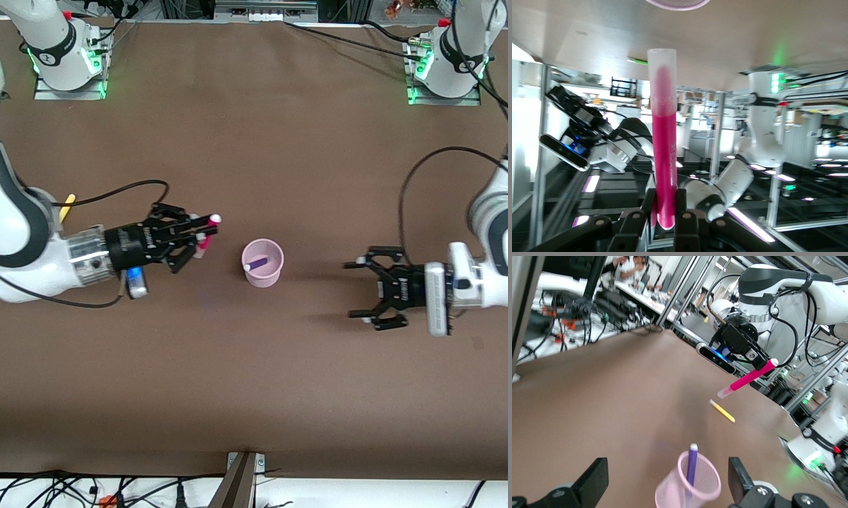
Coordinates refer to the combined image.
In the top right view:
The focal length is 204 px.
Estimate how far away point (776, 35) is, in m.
0.508
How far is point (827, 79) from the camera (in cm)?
78.2
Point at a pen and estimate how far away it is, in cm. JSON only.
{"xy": [665, 132], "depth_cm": 12.2}
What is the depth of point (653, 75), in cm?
11.1
